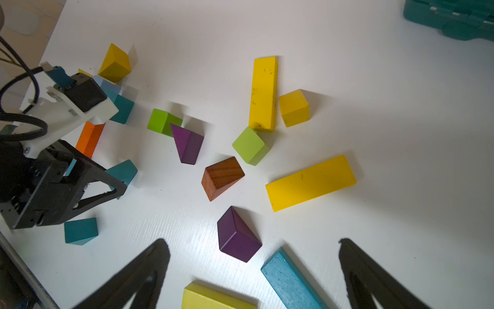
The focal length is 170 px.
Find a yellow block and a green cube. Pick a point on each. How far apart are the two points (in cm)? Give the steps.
Yellow block: pixel (330, 176), depth: about 18.1 cm
Green cube: pixel (249, 145), depth: about 19.7 cm
Offset in the image plane: about 8.9 cm
Depth offset = 19.7 - 18.1 = 1.6 cm
Straight-line distance = sqrt(offset in the image plane^2 + depth offset^2) = sqrt(8.9^2 + 1.6^2) = 9.0 cm
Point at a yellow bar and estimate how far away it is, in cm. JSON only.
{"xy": [201, 297], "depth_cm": 20.2}
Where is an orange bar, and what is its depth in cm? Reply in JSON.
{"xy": [91, 131], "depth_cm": 31.2}
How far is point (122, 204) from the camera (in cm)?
27.8
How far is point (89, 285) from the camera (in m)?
0.269
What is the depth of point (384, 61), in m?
0.198
